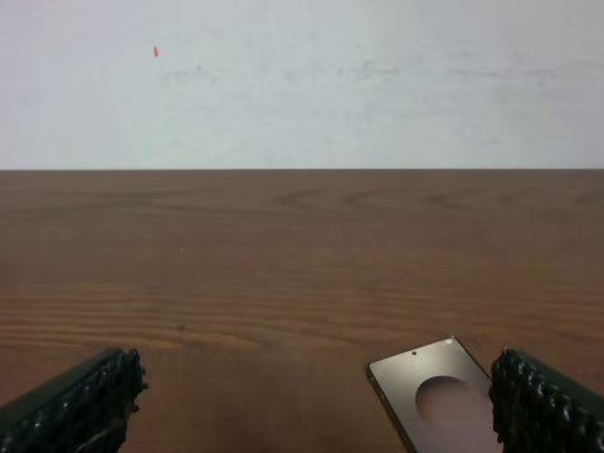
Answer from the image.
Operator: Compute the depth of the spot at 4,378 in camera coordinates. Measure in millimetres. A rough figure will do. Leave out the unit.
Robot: 297
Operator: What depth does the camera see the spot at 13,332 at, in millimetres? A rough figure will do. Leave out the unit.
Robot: 335
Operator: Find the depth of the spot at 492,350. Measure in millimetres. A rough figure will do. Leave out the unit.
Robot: 307
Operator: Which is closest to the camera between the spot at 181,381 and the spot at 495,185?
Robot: spot at 181,381
